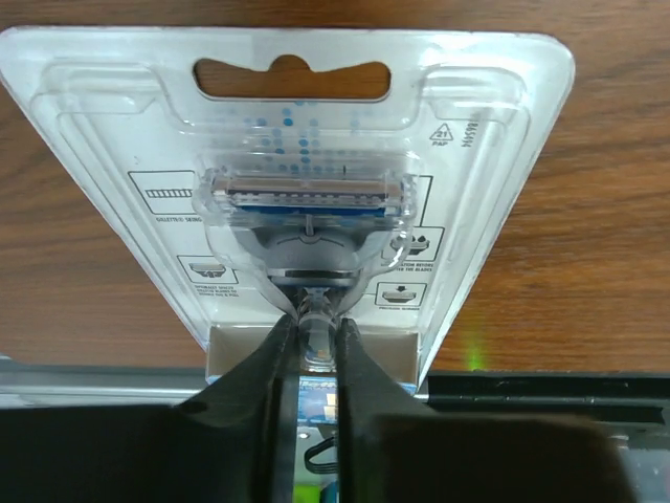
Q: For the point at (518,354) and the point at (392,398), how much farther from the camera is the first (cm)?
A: By about 10.5 cm.
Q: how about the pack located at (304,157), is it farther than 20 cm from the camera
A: No.
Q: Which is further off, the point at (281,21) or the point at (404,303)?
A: The point at (404,303), it's more distant.
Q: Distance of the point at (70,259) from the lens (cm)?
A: The depth is 13.3 cm.
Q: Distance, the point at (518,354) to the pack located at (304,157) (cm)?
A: The distance is about 14.3 cm.
